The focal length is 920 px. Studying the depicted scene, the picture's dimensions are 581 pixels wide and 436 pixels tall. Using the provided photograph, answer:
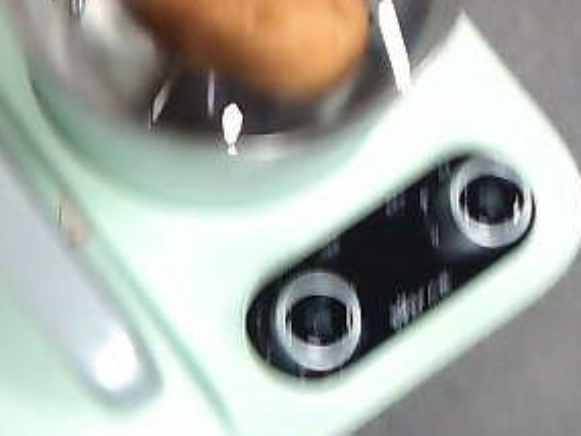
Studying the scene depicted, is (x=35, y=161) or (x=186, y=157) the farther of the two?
(x=35, y=161)

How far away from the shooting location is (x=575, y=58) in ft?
1.56

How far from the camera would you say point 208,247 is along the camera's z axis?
369mm

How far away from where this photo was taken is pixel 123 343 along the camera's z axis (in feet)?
0.95

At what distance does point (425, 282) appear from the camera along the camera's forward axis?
377mm

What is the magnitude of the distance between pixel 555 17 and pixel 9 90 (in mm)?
272

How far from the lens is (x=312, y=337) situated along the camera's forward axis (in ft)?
1.17

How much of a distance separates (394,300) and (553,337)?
0.11m

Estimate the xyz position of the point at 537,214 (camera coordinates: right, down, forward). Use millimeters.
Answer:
(100, -1, 390)

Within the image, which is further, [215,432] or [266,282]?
[266,282]

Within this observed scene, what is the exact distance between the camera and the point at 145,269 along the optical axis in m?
0.36

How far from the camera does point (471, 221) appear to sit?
37.1 cm

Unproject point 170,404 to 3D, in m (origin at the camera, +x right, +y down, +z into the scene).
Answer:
(-0.042, 0.066, 0.322)

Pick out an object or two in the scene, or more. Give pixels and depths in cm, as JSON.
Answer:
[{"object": "orange-brown potato", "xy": [259, 19], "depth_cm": 30.5}, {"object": "small steamer", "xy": [160, 143], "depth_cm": 29.0}]

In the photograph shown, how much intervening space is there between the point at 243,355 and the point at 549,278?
130 millimetres

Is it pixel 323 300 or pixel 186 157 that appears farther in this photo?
pixel 323 300

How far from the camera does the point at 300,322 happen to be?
35.5cm

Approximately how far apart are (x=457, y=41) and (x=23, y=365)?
0.741 ft
